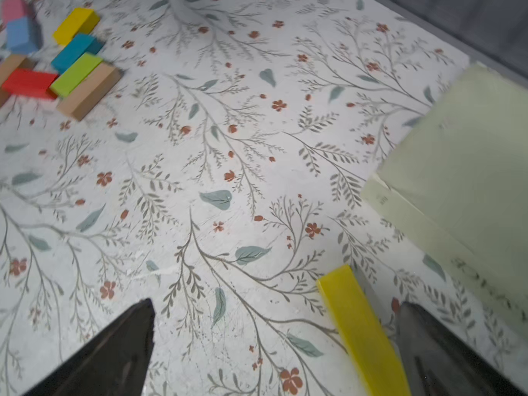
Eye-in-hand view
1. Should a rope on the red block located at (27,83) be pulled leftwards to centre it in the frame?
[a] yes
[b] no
b
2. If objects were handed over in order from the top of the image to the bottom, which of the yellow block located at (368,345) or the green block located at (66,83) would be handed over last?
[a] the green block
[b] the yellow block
b
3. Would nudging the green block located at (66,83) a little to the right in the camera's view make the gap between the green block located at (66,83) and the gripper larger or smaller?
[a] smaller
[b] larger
a
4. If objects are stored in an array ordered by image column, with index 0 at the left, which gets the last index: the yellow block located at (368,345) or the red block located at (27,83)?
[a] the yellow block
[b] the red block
a
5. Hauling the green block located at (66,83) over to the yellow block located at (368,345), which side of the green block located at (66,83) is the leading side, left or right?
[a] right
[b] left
a
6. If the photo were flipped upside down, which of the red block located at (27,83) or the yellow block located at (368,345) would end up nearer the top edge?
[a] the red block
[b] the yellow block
b
